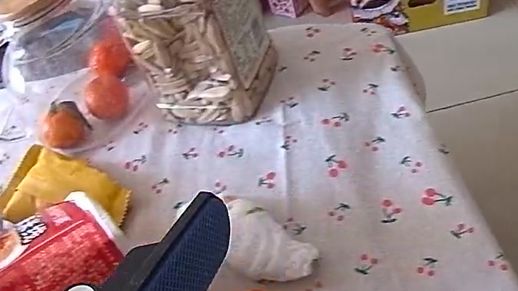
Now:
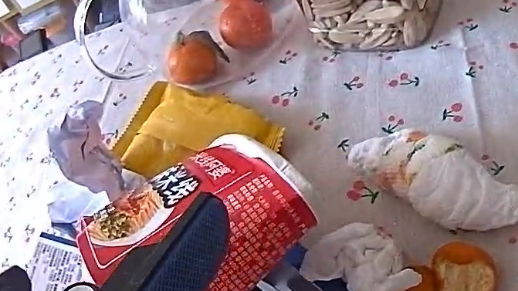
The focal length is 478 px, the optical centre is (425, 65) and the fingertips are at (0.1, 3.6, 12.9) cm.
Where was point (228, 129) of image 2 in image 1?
[80, 188]
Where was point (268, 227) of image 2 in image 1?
[90, 262]
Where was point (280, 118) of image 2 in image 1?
[129, 182]
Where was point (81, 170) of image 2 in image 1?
out of view
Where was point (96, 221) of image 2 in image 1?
out of view
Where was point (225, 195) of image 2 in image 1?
[62, 237]
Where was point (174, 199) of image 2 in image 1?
[28, 239]
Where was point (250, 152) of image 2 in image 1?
[84, 205]
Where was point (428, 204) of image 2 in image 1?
[233, 258]
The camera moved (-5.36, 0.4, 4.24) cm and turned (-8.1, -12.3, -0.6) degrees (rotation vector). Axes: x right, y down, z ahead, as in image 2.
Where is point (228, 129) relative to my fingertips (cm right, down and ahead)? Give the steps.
Match in image 1: (80, 188)
Lens distortion: too large to triangulate
Estimated depth ≈ 27.2 cm
Right of the camera ≈ -12.0 cm
Down from the camera ≈ 3.9 cm
From the fingertips = (right, down, depth) - fingertips = (-12.0, 3.9, 27.2) - (0.1, 3.6, 12.9) = (-12.1, 0.3, 14.3) cm
Would the fingertips close on that exact spot? no
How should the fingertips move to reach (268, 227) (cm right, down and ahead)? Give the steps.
Match in image 1: (90, 262)
Lens distortion: too large to triangulate
Estimated depth ≈ 14.6 cm
Right of the camera ≈ -5.2 cm
Down from the camera ≈ 5.4 cm
From the fingertips = (right, down, depth) - fingertips = (-5.2, 5.4, 14.6) - (0.1, 3.6, 12.9) = (-5.3, 1.8, 1.7) cm
Would the fingertips close on that exact spot? no
